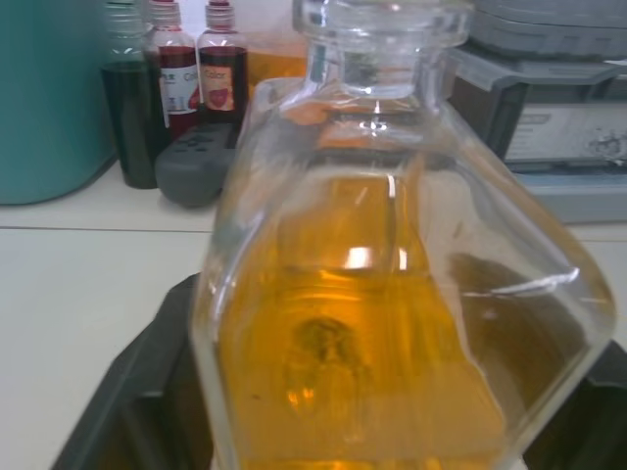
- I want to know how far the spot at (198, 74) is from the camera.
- 30.3cm
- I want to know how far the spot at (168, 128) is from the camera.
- 28.6cm
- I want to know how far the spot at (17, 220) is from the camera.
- 24.3cm
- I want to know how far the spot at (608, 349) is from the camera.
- 6.2cm
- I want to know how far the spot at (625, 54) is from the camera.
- 28.7cm
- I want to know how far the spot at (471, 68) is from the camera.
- 26.7cm
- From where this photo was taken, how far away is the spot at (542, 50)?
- 27.3cm
